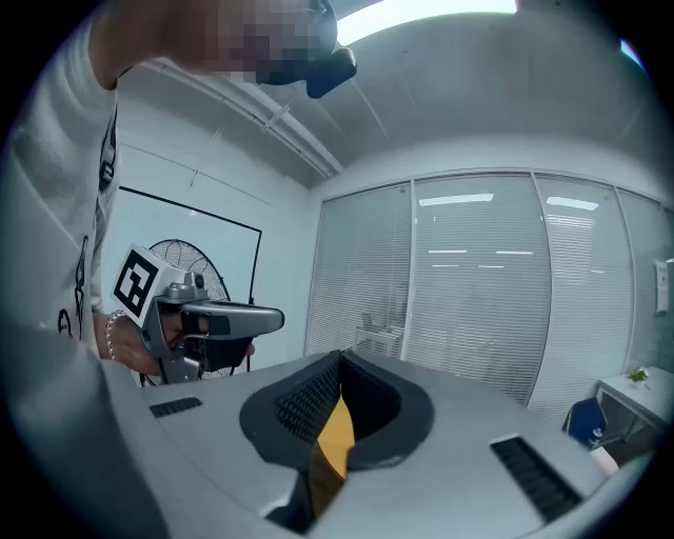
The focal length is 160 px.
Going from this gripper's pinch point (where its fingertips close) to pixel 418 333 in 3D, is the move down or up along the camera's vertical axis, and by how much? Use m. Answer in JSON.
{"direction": "down", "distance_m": 0.485}

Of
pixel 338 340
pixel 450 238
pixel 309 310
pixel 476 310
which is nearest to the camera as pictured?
pixel 476 310

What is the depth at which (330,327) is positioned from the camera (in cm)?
167.0

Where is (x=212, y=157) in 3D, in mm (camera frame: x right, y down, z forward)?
(-1438, -1278, 1291)

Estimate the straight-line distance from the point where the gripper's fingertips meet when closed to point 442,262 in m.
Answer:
1.446

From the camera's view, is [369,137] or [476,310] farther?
[369,137]

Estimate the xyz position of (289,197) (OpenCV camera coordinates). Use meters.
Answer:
(-0.707, -1.026, 2.080)

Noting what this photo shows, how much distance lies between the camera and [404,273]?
139.5cm

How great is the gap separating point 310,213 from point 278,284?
1.103 metres

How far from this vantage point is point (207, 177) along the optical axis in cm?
129.0

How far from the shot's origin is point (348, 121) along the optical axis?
1818mm

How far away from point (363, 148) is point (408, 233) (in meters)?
1.476

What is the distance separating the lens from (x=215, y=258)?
1.329 m

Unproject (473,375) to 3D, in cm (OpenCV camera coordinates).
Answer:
(105.9, 83.3, 89.5)

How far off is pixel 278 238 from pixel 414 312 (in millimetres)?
1744

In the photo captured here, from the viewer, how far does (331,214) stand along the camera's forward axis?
2013 millimetres

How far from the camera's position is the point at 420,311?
1.255 meters

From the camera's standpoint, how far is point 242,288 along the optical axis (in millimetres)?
1518

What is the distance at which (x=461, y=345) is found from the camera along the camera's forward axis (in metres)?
1.012

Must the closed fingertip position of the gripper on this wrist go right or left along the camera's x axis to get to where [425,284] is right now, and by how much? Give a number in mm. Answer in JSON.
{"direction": "right", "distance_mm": 756}

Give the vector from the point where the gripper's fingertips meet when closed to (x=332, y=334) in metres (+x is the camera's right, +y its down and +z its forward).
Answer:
(-0.068, 0.638, 1.535)

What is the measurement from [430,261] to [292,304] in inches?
65.76

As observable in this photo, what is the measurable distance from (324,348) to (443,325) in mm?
1208

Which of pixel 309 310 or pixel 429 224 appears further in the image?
pixel 309 310

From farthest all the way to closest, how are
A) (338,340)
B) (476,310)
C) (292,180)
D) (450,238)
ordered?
(292,180) → (338,340) → (450,238) → (476,310)

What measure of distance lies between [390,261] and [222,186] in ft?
6.493

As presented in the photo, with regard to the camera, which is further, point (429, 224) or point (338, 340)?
point (338, 340)
